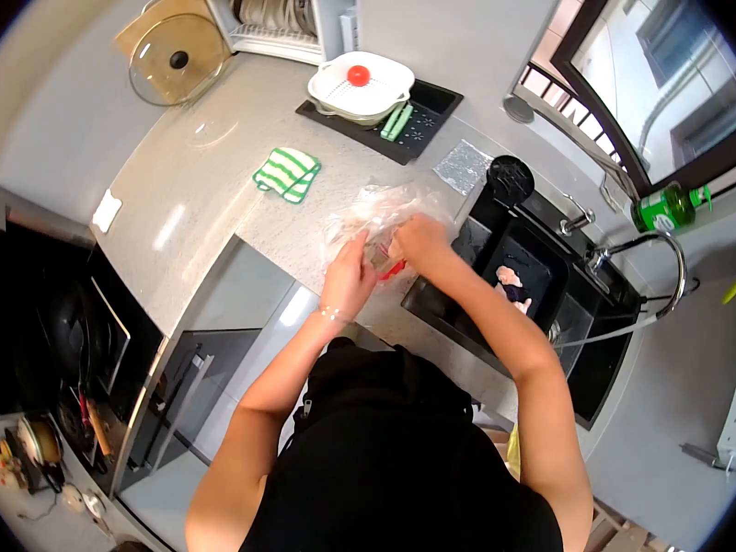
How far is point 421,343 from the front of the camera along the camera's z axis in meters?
0.559

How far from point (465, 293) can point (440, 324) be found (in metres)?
0.225

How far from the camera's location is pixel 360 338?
135.0cm

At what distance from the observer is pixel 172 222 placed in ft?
1.965

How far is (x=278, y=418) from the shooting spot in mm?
356

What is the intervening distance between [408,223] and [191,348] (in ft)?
2.449

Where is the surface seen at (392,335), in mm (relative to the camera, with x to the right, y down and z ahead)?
(50, 121, 568)

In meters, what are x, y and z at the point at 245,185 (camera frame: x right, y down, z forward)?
(-0.297, -0.221, 0.621)

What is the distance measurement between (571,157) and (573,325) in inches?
22.60

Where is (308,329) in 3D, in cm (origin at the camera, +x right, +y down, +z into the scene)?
(-8.4, 7.5, 38.8)

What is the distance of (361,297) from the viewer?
39.9 centimetres

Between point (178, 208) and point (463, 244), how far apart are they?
0.815 meters

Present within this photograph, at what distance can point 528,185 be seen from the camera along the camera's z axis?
60.5 centimetres

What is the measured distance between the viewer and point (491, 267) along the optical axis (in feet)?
2.343

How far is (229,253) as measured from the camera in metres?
0.634

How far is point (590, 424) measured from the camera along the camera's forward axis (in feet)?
1.748

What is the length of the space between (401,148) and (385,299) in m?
0.364
